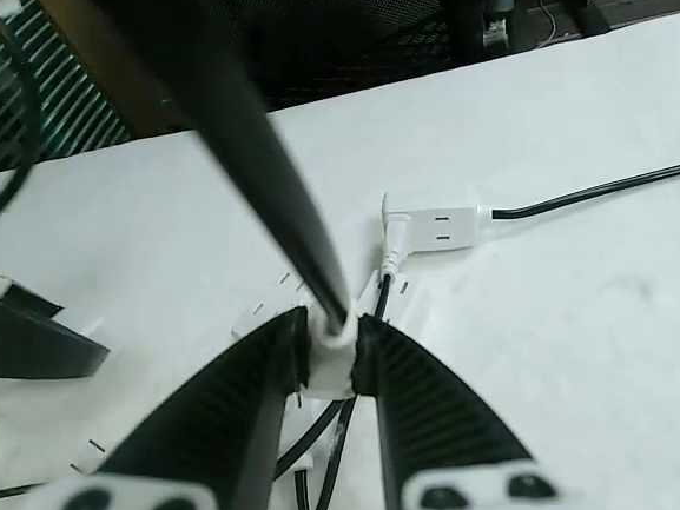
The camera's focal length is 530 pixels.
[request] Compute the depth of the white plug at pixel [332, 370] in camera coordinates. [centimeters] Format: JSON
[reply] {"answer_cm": 12.9}
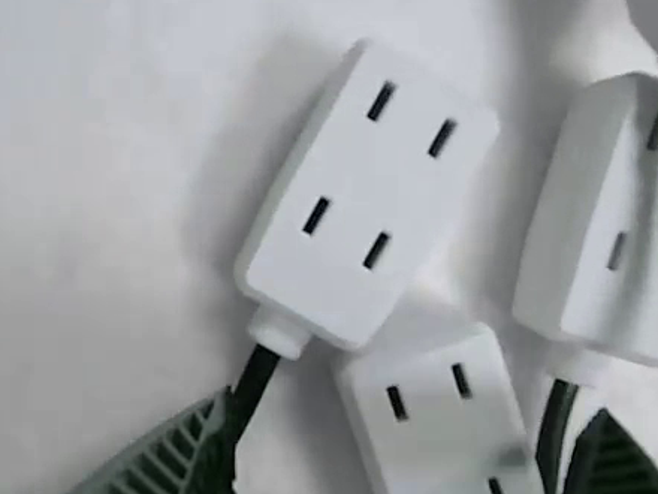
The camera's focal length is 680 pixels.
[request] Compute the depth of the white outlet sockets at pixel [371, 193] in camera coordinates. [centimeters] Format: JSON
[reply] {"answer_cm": 11.5}
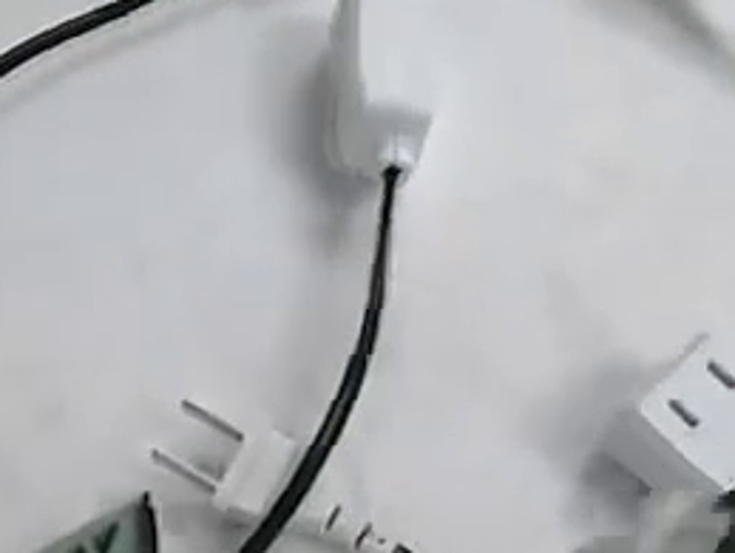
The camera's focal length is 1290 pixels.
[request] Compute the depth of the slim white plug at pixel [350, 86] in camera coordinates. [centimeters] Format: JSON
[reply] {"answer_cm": 27.9}
